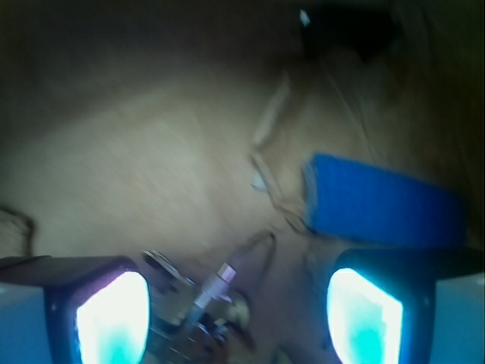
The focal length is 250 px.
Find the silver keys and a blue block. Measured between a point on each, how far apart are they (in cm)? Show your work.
Silver keys: at (200, 311), depth ≈ 9.8 cm
Blue block: at (379, 204), depth ≈ 8.9 cm
Gap in the image plane ≈ 7.9 cm
Depth gap = 9.8 − 8.9 = 0.9 cm
Total distance = √(gap in the image plane² + depth gap²) = √(7.9² + 0.9²) = 8.0 cm
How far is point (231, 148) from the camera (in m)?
0.110
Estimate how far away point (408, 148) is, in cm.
10.7
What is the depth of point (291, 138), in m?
0.112
